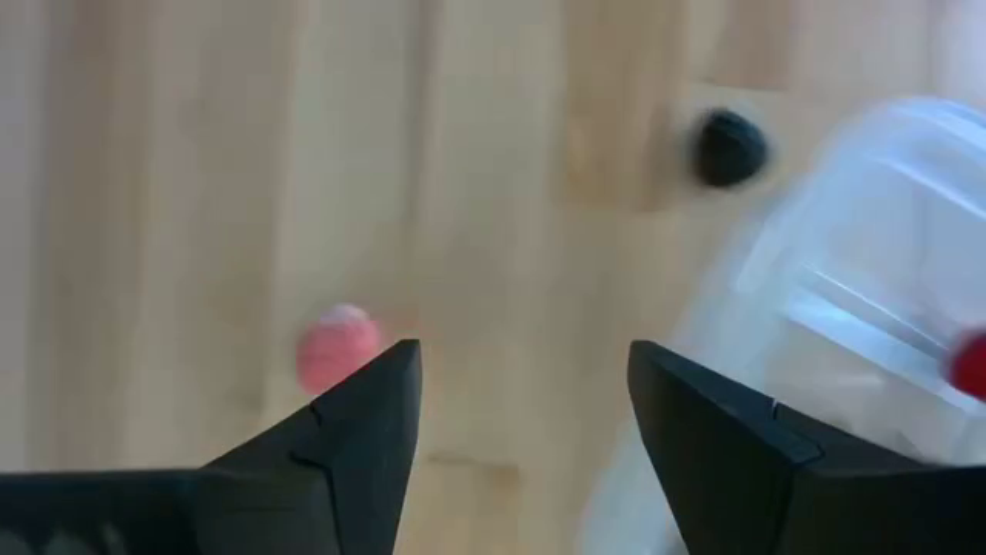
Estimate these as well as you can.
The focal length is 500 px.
If a tool sweeps the pink-red berry located at 335,347 leftward in the camera image, does the pink-red berry located at 335,347 get closer to the dark berry located at 726,147? no
Measured horizontally, which side edge of the photo is a longer distance from the pink-red berry located at 335,347: left or right? right
